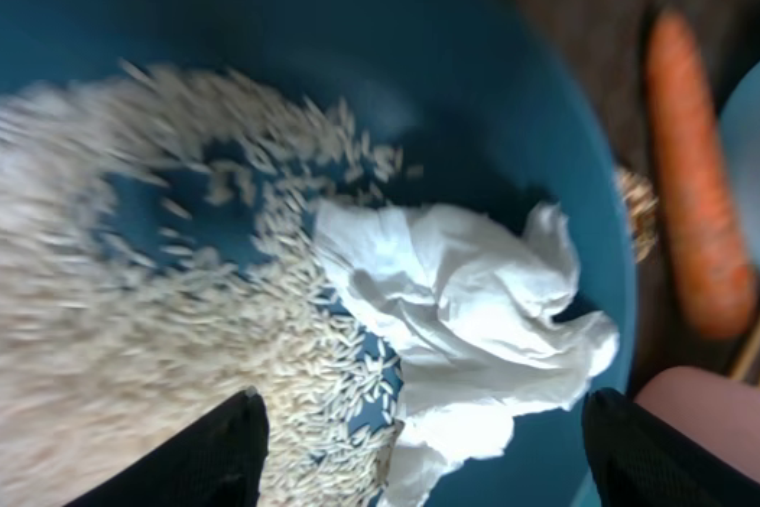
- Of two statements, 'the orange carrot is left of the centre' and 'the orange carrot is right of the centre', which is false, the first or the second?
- the first
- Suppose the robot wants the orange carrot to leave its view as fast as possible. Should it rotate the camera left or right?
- left
